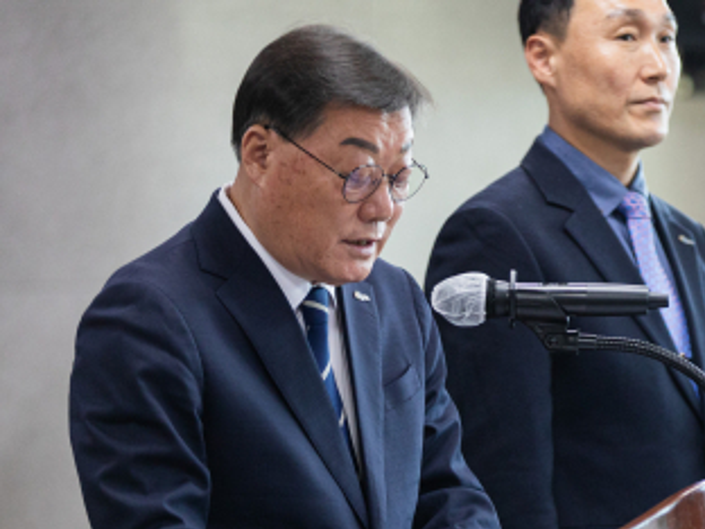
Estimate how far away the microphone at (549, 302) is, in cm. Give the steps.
Opposite edges: (429, 299), (668, 299)
Actual span across the line of sight ≈ 25.3 cm
Span in pixels = 668 - 429 = 239 px
Focal length ≈ 3490 px
Distance from the camera = focal length · actual span / span in pixels = 3490 · 25.3 / 239 = 369.4 cm
